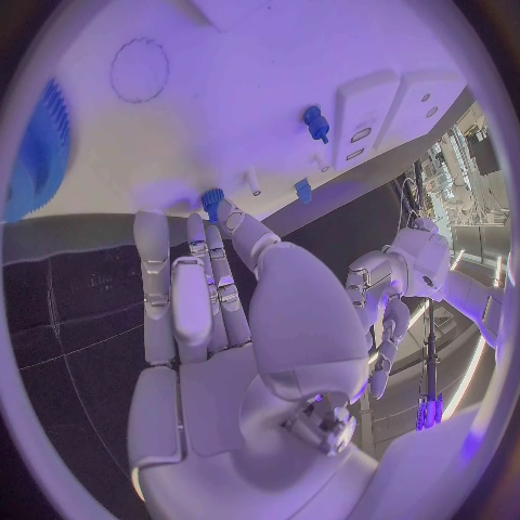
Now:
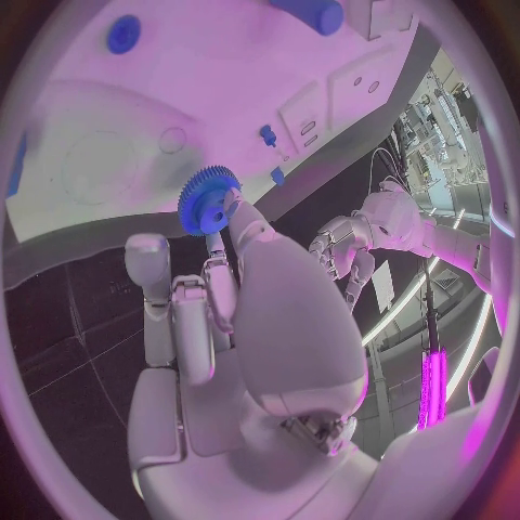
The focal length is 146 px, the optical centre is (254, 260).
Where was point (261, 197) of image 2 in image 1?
[274, 213]
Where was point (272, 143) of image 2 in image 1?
[322, 136]
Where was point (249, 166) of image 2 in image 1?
[275, 166]
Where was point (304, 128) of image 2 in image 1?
[357, 133]
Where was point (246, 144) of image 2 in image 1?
[281, 128]
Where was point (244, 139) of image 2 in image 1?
[281, 116]
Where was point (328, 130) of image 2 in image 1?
[374, 146]
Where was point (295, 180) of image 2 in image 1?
[316, 198]
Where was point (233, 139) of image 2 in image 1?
[265, 109]
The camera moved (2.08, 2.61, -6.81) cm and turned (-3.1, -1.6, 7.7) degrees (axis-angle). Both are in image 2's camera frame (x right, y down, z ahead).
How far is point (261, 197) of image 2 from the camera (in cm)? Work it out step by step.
Same point in image 1: (274, 213)
Lens distortion: too large to triangulate
Depth by eye ≈ 34.3 cm
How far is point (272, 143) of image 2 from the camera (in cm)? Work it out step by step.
Same point in image 1: (322, 136)
Lens distortion: too large to triangulate
Depth by eye ≈ 14.5 cm
